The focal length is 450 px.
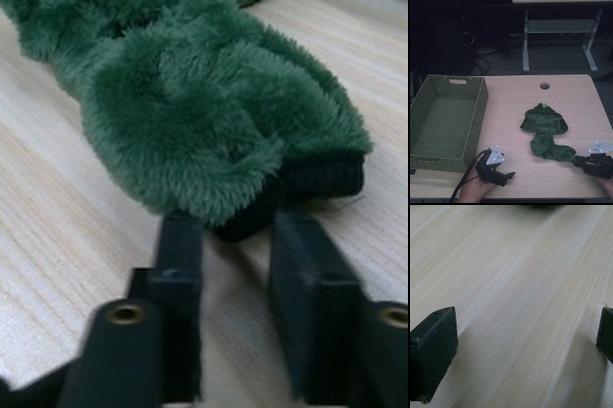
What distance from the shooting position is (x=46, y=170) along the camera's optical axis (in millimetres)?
143

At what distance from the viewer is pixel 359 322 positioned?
70 millimetres

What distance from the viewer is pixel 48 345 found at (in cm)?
11.5

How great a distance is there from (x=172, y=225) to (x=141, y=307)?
2.3cm

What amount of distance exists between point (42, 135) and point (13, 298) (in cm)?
5.6

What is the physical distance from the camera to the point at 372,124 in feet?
0.45

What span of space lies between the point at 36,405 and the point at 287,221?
5.5cm

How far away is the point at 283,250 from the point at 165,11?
8.2 cm

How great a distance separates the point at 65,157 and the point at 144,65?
0.05 m

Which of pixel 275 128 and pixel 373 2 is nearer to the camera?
pixel 275 128

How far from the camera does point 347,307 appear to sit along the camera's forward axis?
0.07 meters

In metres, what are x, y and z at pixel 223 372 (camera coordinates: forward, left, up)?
(0.108, -0.005, -0.041)

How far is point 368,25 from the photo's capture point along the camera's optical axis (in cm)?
15.6

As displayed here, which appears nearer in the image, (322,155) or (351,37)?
(322,155)

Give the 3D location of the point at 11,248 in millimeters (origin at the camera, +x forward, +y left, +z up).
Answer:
(130, 57, -13)

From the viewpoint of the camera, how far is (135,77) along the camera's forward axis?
0.11m

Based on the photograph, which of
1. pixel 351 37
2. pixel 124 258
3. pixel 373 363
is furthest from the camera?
pixel 351 37

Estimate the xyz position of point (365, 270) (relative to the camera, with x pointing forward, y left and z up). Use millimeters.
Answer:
(116, -42, -17)

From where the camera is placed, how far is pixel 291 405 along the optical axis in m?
0.10

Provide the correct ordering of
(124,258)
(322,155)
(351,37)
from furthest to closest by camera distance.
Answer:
1. (351,37)
2. (124,258)
3. (322,155)

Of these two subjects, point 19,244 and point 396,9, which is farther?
point 396,9

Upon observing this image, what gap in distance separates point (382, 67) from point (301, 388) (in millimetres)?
112

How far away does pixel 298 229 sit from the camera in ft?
0.29
